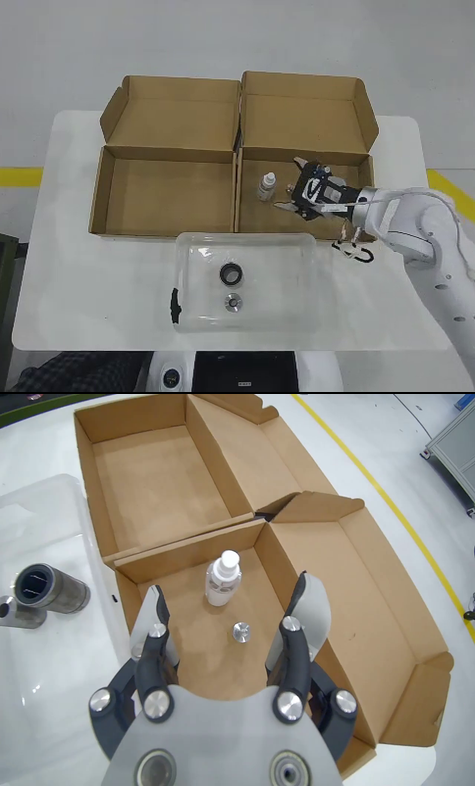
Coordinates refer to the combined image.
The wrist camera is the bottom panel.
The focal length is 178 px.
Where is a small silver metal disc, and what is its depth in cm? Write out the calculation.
Pixel: (242, 632)
Opposite edges: (241, 622), (241, 643)
Apparent size = 643 - 622 = 21 px
True size ~ 3.1 cm
Distance = focal length * true size / apparent size = 178 * 3.1 / 21 = 26.3 cm
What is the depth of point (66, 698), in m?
0.222
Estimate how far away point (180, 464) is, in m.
0.352
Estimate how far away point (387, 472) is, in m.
1.525
